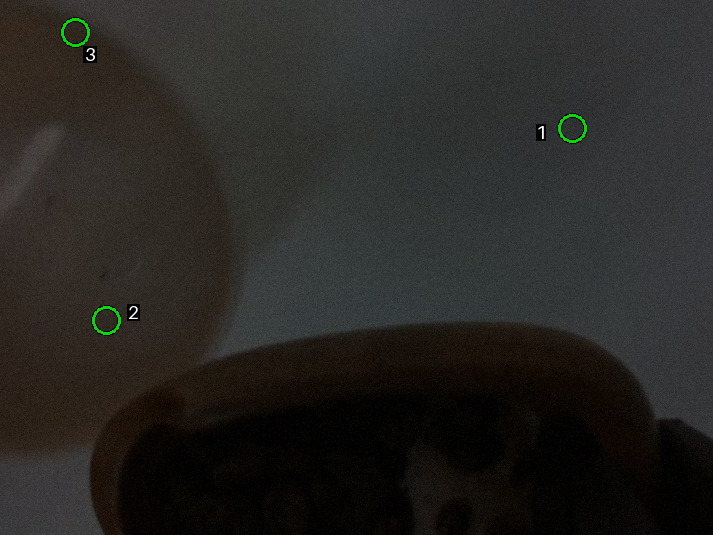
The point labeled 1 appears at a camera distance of thirty centimetres.
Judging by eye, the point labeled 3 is thirty centimetres from the camera.
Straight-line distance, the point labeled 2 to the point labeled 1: twenty-three centimetres.
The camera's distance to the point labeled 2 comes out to thirty-two centimetres.
